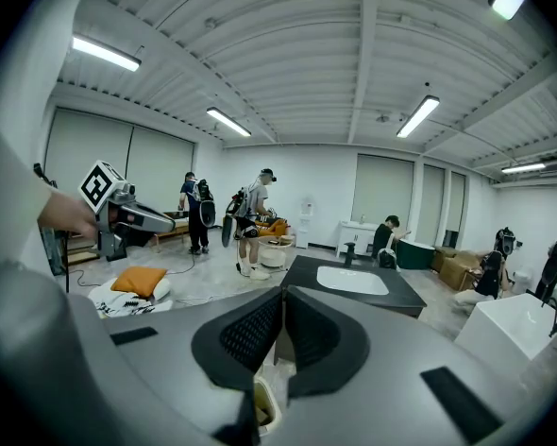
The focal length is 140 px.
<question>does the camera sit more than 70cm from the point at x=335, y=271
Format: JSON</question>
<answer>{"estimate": true}</answer>
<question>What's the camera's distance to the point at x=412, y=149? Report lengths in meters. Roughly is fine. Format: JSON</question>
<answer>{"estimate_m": 2.36}</answer>
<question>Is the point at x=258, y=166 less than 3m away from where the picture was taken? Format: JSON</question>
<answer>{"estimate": false}</answer>
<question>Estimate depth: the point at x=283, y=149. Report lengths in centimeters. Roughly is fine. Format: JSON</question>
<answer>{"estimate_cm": 367}</answer>
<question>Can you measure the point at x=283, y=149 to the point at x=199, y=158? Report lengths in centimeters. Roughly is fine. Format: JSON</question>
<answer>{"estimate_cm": 244}</answer>
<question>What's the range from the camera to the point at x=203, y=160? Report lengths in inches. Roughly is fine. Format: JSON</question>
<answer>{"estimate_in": 151}</answer>
